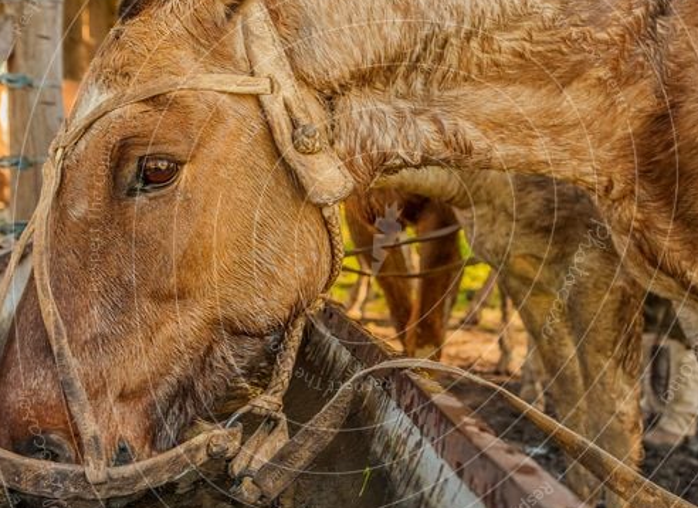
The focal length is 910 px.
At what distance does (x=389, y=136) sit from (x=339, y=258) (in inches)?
9.7

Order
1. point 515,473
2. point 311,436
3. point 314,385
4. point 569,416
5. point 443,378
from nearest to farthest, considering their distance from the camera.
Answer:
1. point 515,473
2. point 311,436
3. point 314,385
4. point 569,416
5. point 443,378

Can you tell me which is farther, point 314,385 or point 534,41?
point 314,385

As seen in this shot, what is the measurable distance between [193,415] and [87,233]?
0.38m

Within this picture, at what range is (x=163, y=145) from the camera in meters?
1.53

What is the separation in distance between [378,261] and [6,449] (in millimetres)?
2659

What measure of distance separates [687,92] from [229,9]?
0.82 meters

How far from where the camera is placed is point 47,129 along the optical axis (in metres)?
3.53

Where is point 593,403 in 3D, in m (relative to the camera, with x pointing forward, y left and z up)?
(2.75, -0.75, -0.46)

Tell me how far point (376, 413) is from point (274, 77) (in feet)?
2.30

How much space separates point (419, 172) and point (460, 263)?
32.3 inches

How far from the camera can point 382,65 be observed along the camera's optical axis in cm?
166

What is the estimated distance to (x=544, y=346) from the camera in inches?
115

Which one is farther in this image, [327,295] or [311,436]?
[327,295]

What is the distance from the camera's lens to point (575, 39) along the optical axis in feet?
5.44

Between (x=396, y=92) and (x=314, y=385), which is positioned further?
(x=314, y=385)

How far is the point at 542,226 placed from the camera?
2645mm

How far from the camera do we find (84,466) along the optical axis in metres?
1.46

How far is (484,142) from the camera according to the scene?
5.61 feet

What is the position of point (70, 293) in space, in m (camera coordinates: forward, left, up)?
(1.52, 0.46, -0.07)

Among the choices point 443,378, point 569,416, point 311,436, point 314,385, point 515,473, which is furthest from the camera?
point 443,378

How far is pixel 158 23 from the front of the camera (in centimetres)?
157

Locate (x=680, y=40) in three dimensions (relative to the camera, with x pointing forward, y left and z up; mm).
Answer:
(1627, -596, 384)
